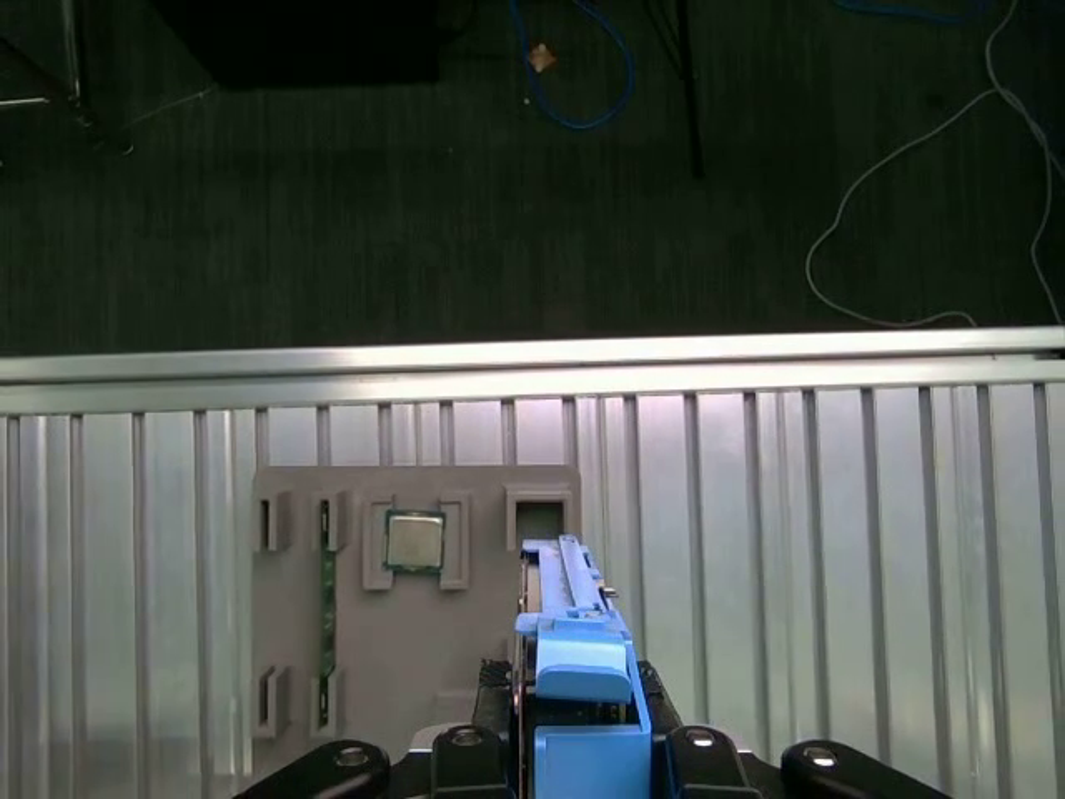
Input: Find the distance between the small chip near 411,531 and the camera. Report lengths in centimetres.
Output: Approximately 40.2 centimetres.
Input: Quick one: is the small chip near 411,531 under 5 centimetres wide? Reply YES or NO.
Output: YES.
